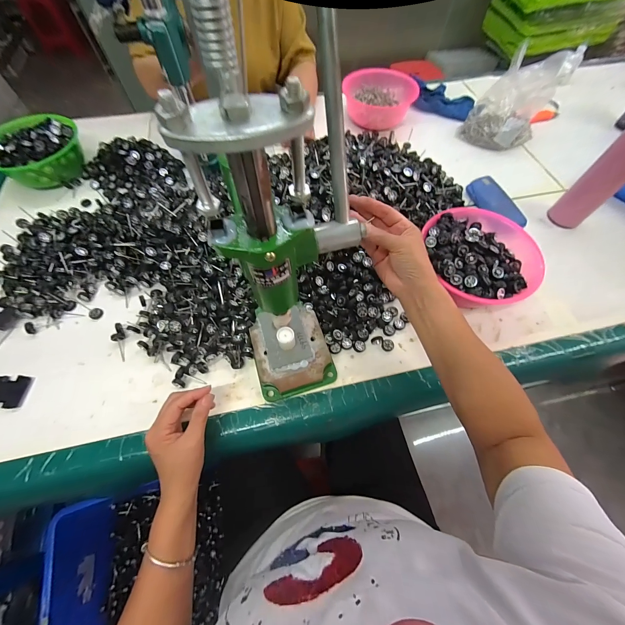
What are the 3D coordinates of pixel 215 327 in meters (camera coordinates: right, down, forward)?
(-0.157, 0.025, 0.440)

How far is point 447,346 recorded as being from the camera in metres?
0.337

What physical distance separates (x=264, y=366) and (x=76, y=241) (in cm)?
43.6

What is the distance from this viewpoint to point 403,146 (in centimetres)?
71.0

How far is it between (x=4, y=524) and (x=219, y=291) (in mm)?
886

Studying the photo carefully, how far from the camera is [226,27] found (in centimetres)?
10.5

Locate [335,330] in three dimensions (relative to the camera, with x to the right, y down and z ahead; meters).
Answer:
(0.037, 0.029, 0.445)

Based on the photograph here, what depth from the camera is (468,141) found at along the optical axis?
719mm

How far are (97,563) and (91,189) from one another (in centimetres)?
102.4

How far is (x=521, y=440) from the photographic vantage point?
294 mm

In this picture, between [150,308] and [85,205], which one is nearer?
[150,308]

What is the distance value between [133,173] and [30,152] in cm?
18.6

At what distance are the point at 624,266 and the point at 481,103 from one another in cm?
51.3

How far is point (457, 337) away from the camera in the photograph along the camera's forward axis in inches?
12.96

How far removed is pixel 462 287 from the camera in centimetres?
42.1

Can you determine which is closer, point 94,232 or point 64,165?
point 94,232

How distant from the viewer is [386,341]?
0.451 meters

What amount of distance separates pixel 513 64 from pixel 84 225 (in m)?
1.014

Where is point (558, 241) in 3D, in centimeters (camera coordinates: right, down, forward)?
(53.9, -15.6, 59.3)

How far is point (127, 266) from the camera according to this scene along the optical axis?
1.649 ft

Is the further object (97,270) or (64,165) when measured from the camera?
(64,165)

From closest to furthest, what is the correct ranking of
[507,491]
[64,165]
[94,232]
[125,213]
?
[507,491]
[125,213]
[94,232]
[64,165]

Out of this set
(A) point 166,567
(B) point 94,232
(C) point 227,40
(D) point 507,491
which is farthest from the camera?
(B) point 94,232
